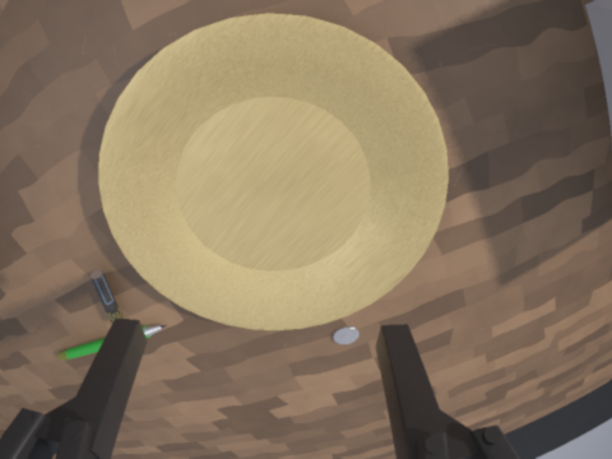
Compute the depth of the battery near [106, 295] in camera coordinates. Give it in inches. 8.9in.
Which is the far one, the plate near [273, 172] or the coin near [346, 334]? The coin.
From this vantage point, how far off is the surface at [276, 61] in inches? 6.1in.
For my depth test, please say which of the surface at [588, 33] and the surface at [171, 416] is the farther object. The surface at [171, 416].
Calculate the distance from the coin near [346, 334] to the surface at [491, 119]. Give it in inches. 7.1in.
